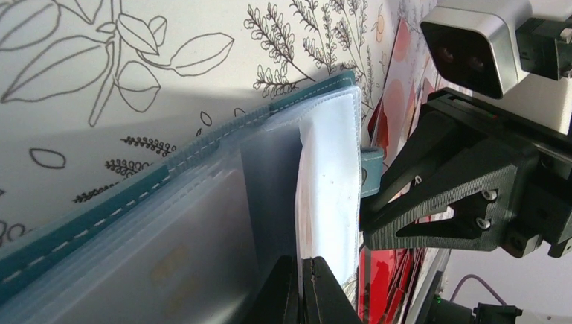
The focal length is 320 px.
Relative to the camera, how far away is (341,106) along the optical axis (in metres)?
0.123

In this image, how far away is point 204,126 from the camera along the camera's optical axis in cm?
8.0

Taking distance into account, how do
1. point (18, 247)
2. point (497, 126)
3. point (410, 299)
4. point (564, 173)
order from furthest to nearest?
1. point (410, 299)
2. point (497, 126)
3. point (564, 173)
4. point (18, 247)

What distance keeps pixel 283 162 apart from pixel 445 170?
0.094m

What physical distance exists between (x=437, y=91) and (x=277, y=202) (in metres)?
0.147

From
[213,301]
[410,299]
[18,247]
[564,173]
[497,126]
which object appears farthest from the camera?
[410,299]

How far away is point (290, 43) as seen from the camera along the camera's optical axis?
10.4 cm

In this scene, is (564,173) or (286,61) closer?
(286,61)

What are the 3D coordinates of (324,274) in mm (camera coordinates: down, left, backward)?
(27, -10, -79)

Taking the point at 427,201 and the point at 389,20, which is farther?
the point at 389,20

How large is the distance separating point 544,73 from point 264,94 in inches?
4.68

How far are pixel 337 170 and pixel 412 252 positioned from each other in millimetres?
243

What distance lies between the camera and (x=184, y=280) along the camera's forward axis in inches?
3.26

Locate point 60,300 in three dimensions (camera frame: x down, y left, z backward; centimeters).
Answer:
(2.4, 3.8, -5.6)

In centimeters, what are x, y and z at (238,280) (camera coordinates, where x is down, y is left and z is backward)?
(3.7, 1.5, -10.3)

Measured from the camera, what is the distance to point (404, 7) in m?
0.193

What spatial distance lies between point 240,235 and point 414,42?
19.5 centimetres

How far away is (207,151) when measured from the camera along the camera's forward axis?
0.082m

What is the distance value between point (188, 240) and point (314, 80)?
0.239ft

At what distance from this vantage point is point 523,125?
0.158 meters

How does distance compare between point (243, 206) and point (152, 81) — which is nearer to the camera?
point (152, 81)

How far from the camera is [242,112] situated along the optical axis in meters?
0.091

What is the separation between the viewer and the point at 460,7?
0.452 feet
